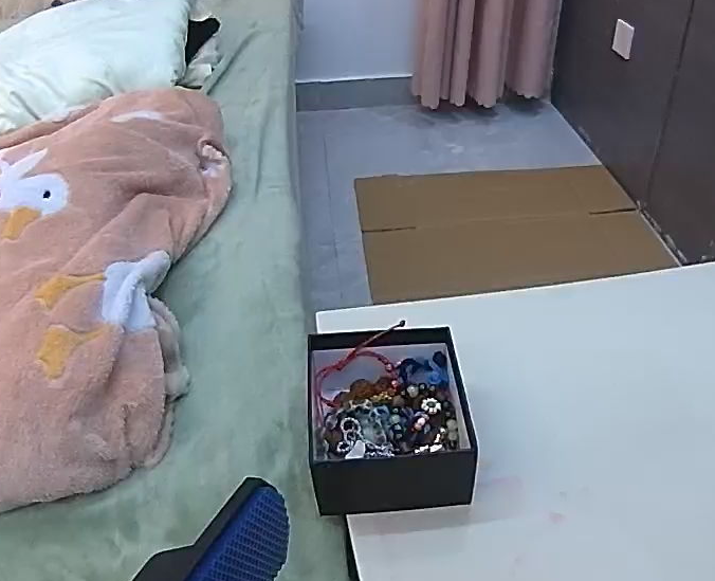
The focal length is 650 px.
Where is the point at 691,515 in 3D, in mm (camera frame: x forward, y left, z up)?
(392, -226, -161)

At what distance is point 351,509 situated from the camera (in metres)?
0.419

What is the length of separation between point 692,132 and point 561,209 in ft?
1.270

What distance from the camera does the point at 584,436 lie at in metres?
0.460

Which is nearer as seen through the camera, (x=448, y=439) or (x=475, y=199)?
(x=448, y=439)

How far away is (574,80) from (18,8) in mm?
1759

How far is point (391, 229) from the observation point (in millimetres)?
1493

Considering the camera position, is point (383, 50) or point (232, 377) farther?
point (383, 50)

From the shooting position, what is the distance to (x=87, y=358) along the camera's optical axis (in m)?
0.463

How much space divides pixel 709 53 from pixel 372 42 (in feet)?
3.514

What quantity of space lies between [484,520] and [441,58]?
162.5 centimetres

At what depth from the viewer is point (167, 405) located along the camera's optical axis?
0.505 m

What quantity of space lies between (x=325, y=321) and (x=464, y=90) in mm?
1455

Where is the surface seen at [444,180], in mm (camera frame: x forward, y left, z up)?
(1655, -220, 284)

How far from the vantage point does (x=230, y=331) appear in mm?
581

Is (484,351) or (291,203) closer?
(484,351)

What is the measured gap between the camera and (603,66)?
1624mm

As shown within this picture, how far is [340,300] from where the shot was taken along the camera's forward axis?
1.310 metres

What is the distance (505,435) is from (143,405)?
0.898ft

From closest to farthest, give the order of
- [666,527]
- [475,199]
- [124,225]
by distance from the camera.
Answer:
1. [666,527]
2. [124,225]
3. [475,199]

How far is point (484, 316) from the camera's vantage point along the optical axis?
0.572 m

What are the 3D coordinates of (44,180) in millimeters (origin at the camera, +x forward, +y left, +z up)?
(624, 336, 111)

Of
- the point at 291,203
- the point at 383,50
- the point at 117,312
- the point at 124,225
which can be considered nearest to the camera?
the point at 117,312
